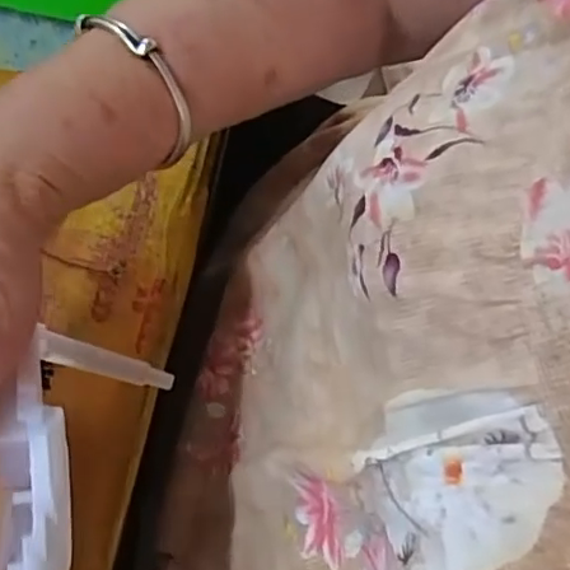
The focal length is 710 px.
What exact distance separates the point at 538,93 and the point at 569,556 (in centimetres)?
11.1

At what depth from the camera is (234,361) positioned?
1.084ft

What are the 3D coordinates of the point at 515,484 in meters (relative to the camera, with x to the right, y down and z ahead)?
(0.055, 0.048, 0.186)

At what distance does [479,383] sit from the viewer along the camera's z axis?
20.0 centimetres

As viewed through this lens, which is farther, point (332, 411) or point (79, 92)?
point (332, 411)

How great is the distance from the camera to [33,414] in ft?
0.717

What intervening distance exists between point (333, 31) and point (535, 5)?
0.096 m

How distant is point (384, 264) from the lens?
0.222 meters

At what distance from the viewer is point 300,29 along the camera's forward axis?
283mm

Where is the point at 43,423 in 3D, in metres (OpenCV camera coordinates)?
(-0.076, 0.043, 0.219)

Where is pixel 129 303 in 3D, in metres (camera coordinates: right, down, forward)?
(-0.074, 0.008, 0.330)

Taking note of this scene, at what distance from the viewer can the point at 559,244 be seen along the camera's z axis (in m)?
0.183

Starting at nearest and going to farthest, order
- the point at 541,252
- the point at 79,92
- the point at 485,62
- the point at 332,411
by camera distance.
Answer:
1. the point at 541,252
2. the point at 485,62
3. the point at 79,92
4. the point at 332,411

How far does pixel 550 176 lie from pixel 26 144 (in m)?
0.153

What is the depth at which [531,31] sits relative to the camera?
0.200m

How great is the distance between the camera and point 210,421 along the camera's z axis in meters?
0.324

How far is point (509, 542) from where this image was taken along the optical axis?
0.176m

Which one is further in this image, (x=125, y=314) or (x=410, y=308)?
(x=125, y=314)

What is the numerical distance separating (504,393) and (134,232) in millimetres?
205

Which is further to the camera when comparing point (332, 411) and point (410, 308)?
point (332, 411)

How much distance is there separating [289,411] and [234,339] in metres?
0.058

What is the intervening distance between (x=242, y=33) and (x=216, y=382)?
0.155 metres

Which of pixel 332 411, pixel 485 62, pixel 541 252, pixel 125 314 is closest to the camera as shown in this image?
pixel 541 252
